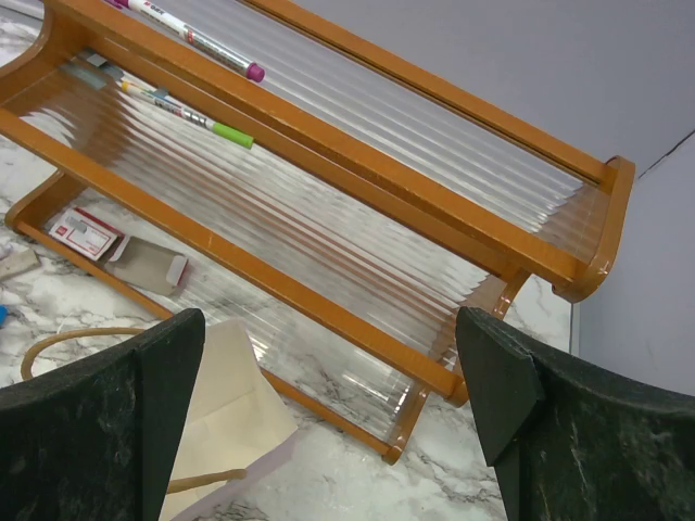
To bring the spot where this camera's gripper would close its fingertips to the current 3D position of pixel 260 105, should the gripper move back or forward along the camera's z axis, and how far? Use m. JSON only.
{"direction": "forward", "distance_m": 0.099}

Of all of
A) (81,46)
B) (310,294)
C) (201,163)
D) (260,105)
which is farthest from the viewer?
(201,163)

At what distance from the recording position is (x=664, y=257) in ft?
1.643

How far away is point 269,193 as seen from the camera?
576mm

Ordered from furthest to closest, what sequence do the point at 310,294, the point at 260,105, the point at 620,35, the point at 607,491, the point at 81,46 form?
1. the point at 620,35
2. the point at 81,46
3. the point at 310,294
4. the point at 260,105
5. the point at 607,491

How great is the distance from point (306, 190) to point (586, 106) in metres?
0.380

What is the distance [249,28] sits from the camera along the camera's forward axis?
0.283m

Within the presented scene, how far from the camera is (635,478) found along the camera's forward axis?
6.2 centimetres

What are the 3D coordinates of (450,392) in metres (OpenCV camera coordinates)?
(0.077, 0.099, 0.326)

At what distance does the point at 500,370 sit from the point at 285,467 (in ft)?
1.235

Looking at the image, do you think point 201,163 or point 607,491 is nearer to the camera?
point 607,491

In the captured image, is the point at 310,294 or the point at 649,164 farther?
the point at 649,164

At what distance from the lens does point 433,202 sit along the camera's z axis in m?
0.237

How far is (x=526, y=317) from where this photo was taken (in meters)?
0.551

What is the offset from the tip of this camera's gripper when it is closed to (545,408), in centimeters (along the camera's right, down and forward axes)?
(4.6, 1.1, -6.4)

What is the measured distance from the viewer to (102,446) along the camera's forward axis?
86 millimetres

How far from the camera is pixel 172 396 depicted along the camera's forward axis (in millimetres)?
120

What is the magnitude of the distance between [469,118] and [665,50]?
0.354 m

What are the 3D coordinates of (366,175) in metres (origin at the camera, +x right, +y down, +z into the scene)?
(0.010, -0.050, 0.244)

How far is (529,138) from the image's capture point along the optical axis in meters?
0.275

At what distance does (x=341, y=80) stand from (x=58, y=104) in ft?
1.039

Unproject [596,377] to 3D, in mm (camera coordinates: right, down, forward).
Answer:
(49, 23, 85)

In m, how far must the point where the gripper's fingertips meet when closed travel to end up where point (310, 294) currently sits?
0.196

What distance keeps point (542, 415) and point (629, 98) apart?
577 mm

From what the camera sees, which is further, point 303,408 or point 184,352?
point 303,408

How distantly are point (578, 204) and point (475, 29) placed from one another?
1.104ft

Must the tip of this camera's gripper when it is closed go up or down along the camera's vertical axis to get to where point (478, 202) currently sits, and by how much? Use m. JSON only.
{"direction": "up", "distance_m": 0.053}
